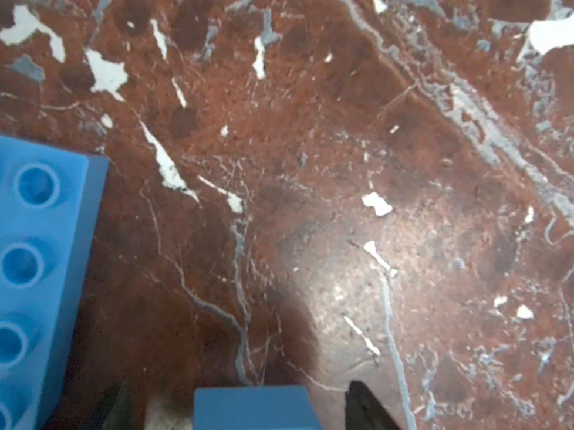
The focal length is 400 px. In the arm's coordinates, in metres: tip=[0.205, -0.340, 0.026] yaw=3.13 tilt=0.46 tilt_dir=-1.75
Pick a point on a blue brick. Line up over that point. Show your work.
Blue brick: pixel (257, 429)
Spot straight below the gripper: (233, 397)
Offset right in the picture ≈ 0.005 m
Offset up in the picture ≈ -0.004 m
Picture right, in the arm's axes = (cos(yaw), sin(yaw)) = (cos(3.13), sin(3.13)) = (-1.000, 0.012)
Picture up, in the arm's axes = (-sin(yaw), cos(yaw)) = (-0.012, -1.000)
Move = offset right · picture right + offset up · picture up = 0.005 · (-1.000, 0.012) + (-0.004) · (-0.012, -1.000) = (-0.005, 0.004) m
New position = tip + move = (0.205, -0.340) + (-0.005, 0.004) = (0.200, -0.336) m
Length of the move = √((-0.005)² + 0.004²) = 0.006 m
Lined up already (within 0.02 m)? 0.006 < 0.02, so yes
